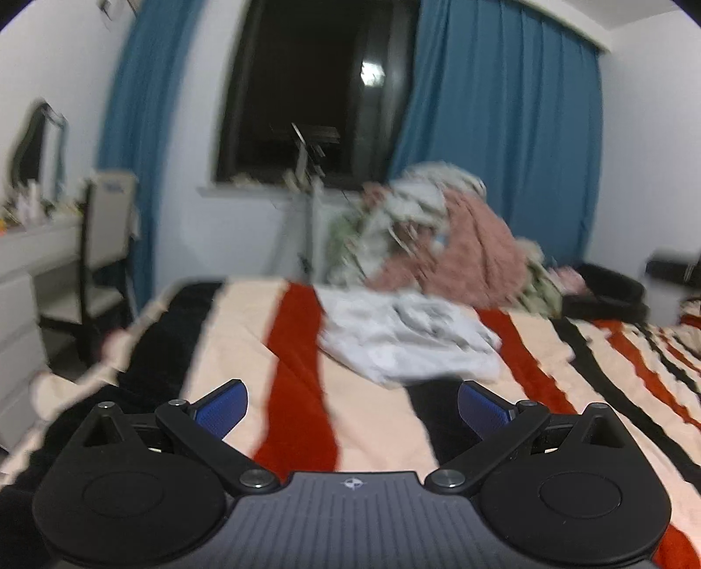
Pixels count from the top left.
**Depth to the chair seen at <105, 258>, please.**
990 mm

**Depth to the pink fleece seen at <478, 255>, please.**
1190 mm

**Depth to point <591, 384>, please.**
512 mm

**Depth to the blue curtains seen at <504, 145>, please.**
1589 mm

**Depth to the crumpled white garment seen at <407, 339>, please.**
539 mm

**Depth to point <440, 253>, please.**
1228 mm

